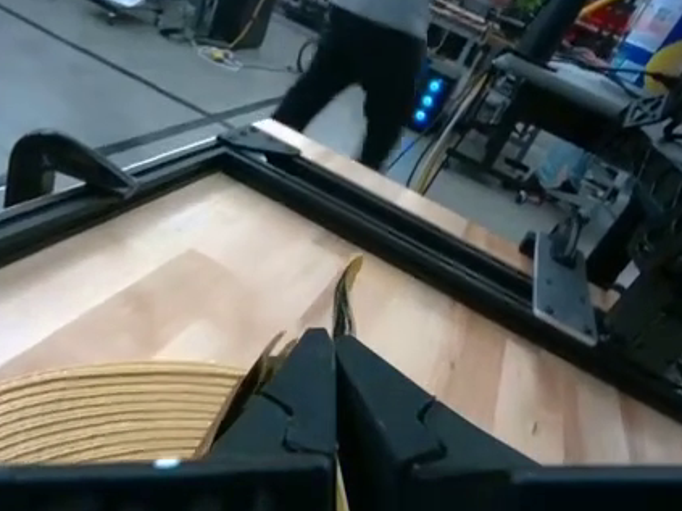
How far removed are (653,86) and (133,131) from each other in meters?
2.053

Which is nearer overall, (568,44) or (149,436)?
(149,436)

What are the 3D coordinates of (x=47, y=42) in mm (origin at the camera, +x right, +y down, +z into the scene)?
(-1657, -1205, 2804)

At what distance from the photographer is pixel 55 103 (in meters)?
2.257

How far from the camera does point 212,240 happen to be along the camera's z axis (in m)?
0.359

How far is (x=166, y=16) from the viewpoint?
144.11 inches

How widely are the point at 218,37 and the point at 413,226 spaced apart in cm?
371.0

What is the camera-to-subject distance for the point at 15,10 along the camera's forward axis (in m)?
3.024

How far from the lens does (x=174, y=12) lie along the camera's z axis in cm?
367.8

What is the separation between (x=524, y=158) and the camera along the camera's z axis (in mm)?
3581

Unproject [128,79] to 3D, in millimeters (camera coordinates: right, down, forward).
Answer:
(-1169, -966, 2775)

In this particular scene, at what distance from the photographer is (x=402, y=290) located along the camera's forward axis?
1.318 ft

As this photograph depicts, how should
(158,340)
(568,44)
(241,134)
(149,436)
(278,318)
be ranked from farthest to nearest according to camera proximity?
(568,44)
(241,134)
(278,318)
(158,340)
(149,436)

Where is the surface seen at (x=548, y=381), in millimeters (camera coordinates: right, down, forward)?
(144, 88, 378)

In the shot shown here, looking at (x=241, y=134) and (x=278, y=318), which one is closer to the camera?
(x=278, y=318)

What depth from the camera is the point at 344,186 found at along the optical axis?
47.8cm

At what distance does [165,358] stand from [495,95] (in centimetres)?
68.8

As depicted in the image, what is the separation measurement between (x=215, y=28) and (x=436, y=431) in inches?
160.17

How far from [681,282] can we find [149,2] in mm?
4040

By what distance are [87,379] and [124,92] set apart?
2748mm

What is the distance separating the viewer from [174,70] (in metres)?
3.191

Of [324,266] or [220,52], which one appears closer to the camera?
[324,266]

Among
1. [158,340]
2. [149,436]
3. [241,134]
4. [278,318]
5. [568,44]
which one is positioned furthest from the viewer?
[568,44]
